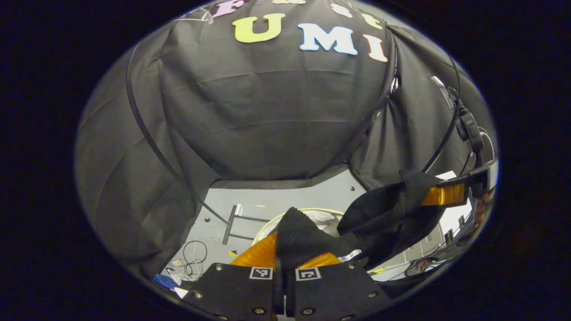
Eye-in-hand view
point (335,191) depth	103.1 centimeters
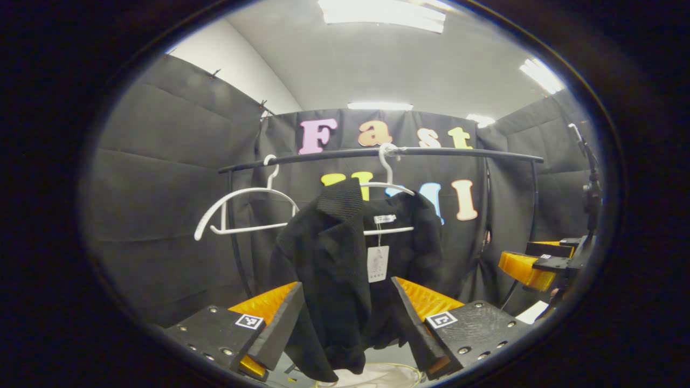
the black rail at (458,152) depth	29.8 centimeters
